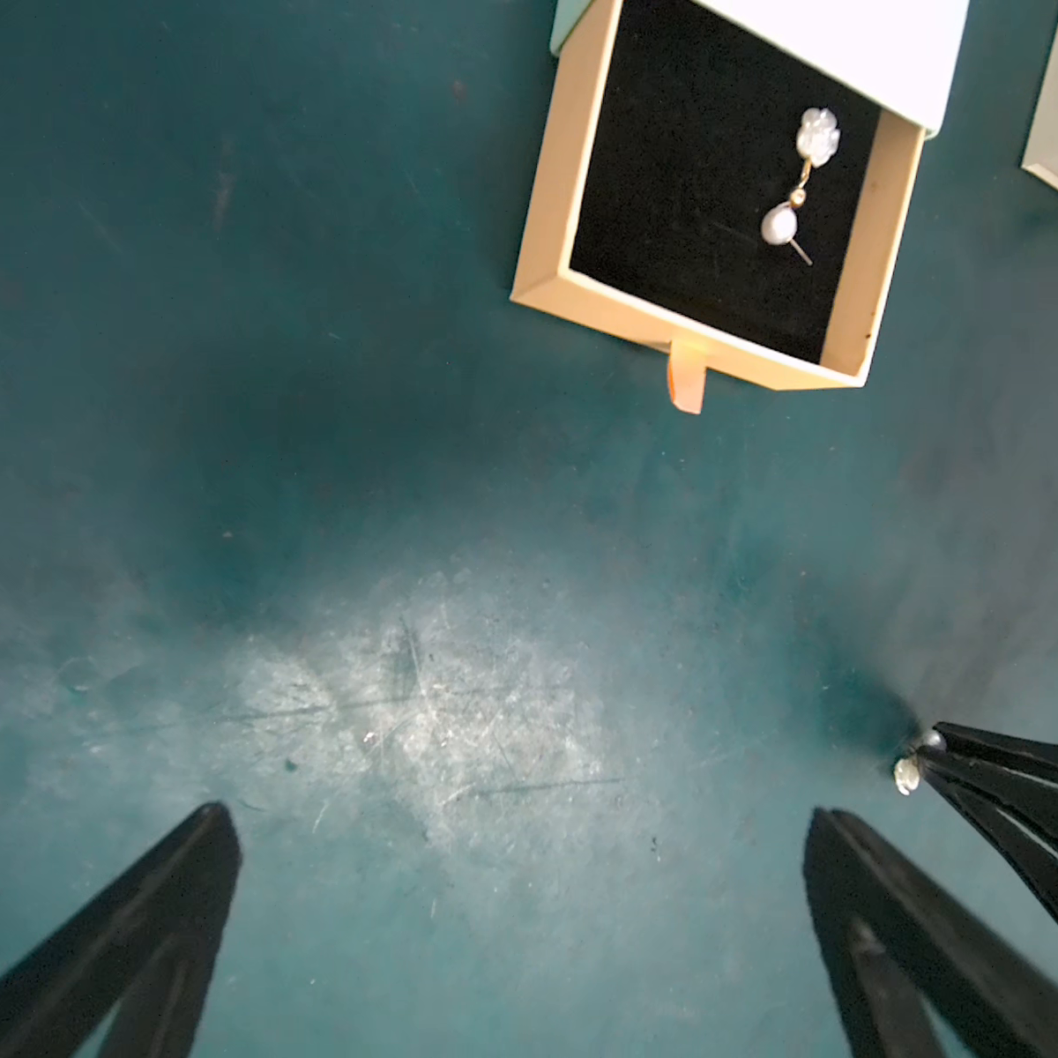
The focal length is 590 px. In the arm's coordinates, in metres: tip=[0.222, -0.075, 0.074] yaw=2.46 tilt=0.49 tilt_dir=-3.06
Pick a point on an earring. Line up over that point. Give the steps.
Earring: pixel (816, 137)
Going straight down, the gripper lands at: (438, 685)
Offset right in the image ≈ 0.092 m
Offset up in the image ≈ 0.128 m
Image right, in the arm's axes = (cos(yaw), sin(yaw)) = (cos(2.46), sin(2.46)) = (-0.777, 0.630)
Image up, in the arm's axes = (-sin(yaw), cos(yaw)) = (-0.630, -0.777)
Move = offset right × image right + offset up × image up = 0.092 × (-0.777, 0.630) + 0.128 × (-0.630, -0.777) = (-0.152, -0.041) m
Goal = tip + move = (0.222, -0.075) + (-0.152, -0.041) = (0.070, -0.116) m
Distance to move = √((-0.152)² + (-0.041)²) = 0.157 m
Lined up before moving (within 0.02 m)? 0.157 ≥ 0.02, so no
